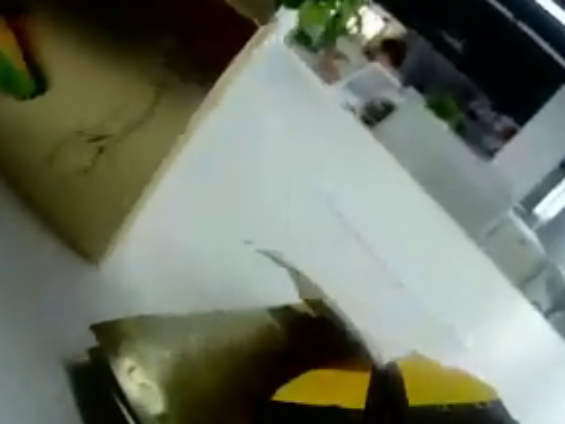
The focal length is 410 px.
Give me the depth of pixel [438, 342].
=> I'd say 42.3 cm.
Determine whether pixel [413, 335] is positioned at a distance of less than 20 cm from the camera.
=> no
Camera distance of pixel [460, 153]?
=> Pixel [460, 153] sits about 117.3 cm away.
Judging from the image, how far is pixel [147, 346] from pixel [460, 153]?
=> Looks like 119.4 cm.
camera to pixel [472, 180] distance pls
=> Somewhere near 115.8 cm.
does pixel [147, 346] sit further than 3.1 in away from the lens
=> yes
